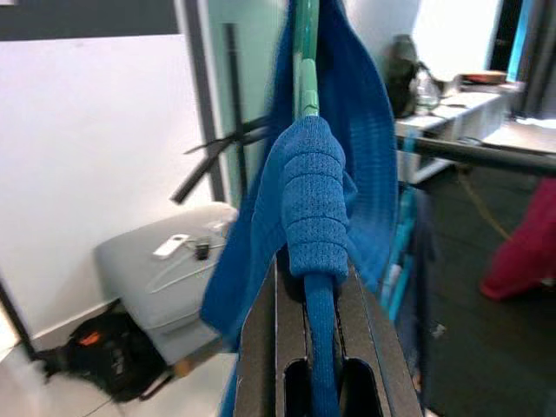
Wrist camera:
Q: how about the bunched blue cloth located at (314,200), is it farther than 0.1 metres from the camera
A: No
Q: Compare the surface at (276,259) with the grey seat located at (165,253): which one is closer to the camera?
A: surface at (276,259)
Q: Which of the two, the surface at (348,345) or the surface at (314,147), is further from the camera?
A: surface at (314,147)
Q: Give me the range from the camera to the surface at (158,302). [metres] Number only.
A: 0.902
Q: Depth check: which is nearer the camera, the surface at (285,360) or the surface at (303,128)?
A: surface at (285,360)
Q: Need depth of the surface at (314,206) from the camera. [metres] Number only.
A: 0.083
Q: How far is the grey seat located at (165,253) from the surface at (314,147) (metres)? Number only.
A: 1.049
Q: How far off is the surface at (348,345) from the bunched blue cloth located at (314,200) (metres)? Number only.
A: 0.033
